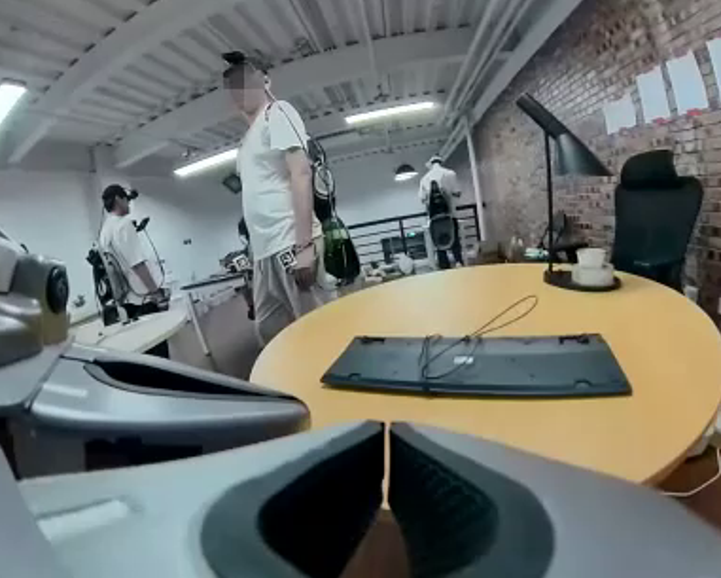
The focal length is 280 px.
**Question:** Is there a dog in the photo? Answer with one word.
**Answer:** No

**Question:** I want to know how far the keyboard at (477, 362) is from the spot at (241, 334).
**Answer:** 3.51 metres.

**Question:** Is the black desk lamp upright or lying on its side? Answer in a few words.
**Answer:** Standing upright

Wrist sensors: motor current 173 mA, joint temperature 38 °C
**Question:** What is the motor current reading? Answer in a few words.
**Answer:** 173 mA

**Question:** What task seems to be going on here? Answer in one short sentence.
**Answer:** A gripper seems to be about to handle the dark keyboard lying on the round table.

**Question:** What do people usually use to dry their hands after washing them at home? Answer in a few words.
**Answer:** A hand towel

